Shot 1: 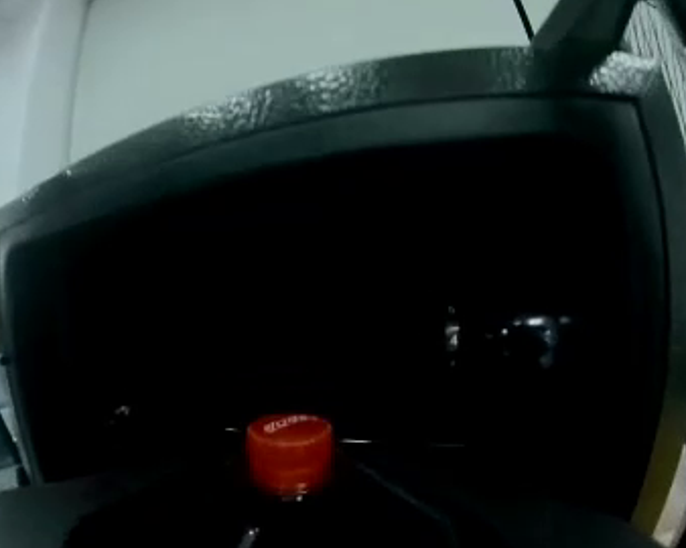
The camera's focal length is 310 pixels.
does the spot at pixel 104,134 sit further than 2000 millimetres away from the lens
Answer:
Nope
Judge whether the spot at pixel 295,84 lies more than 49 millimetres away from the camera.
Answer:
Yep
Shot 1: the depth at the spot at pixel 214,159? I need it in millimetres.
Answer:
95
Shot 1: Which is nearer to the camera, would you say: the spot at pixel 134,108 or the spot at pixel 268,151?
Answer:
spot at pixel 268,151
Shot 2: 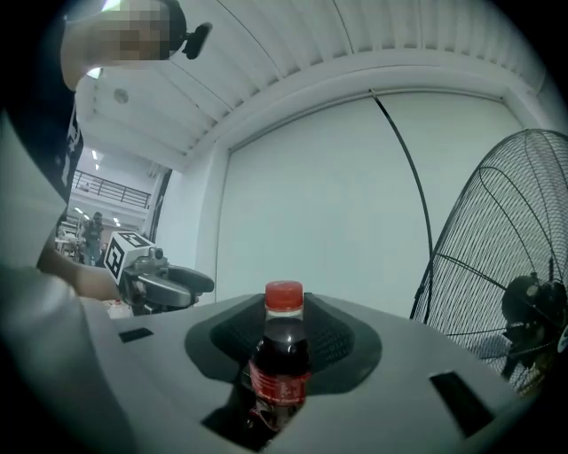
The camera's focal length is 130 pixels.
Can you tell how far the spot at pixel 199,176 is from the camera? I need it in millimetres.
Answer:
1427
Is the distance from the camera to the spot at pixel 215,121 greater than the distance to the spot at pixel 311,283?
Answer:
Yep
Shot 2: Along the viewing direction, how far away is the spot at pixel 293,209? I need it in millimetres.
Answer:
908
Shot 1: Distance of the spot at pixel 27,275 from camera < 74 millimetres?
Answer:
Nope
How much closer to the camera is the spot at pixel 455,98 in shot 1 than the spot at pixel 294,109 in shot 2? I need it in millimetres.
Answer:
934
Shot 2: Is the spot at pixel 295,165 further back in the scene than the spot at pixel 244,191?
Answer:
Nope
